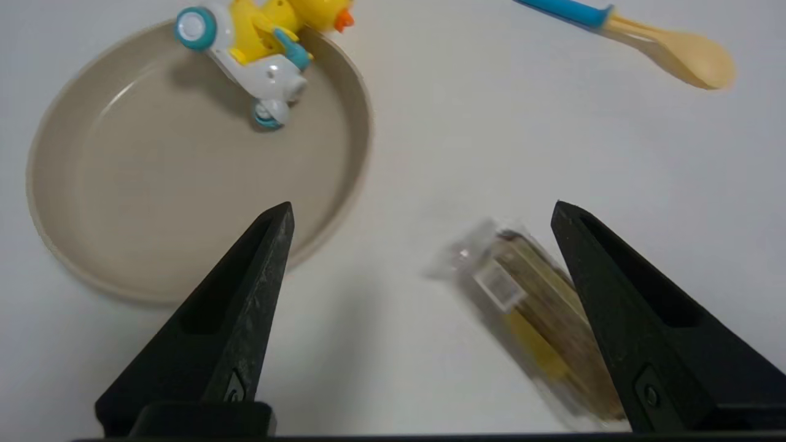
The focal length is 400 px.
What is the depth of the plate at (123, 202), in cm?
26.6
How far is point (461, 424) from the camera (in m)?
0.214
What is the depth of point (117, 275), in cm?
24.2
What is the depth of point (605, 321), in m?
0.095
